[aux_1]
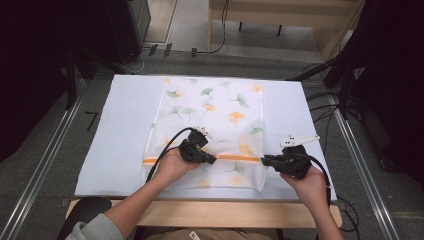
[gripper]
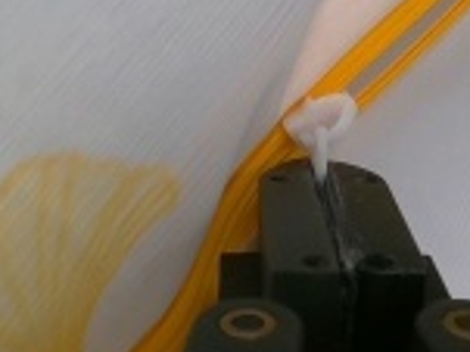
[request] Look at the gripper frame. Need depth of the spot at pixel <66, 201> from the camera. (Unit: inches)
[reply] 3.7
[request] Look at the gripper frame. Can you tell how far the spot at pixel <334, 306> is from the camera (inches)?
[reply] 3.1
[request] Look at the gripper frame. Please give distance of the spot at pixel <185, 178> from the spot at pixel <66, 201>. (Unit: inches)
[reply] 0.7
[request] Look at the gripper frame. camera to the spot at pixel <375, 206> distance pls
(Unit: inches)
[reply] 3.7
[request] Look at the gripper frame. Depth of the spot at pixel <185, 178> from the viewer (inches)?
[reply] 4.1
